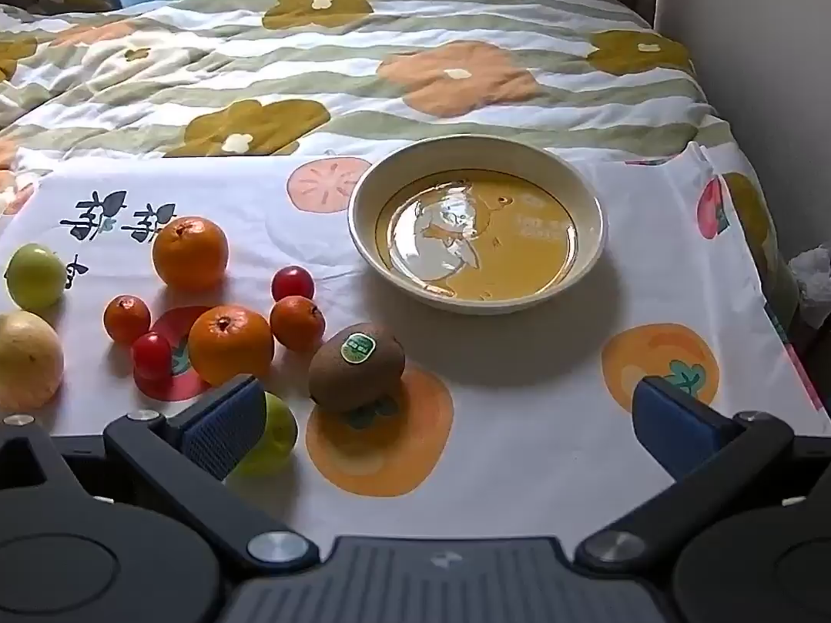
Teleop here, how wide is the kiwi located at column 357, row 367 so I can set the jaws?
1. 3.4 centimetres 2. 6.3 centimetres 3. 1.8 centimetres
2

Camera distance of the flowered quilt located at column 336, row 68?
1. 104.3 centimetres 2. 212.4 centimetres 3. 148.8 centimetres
1

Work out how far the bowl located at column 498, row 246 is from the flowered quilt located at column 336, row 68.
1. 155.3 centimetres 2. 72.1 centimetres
2

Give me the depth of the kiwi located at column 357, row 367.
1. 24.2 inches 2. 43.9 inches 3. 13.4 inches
3

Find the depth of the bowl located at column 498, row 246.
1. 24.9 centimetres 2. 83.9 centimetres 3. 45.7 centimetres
3

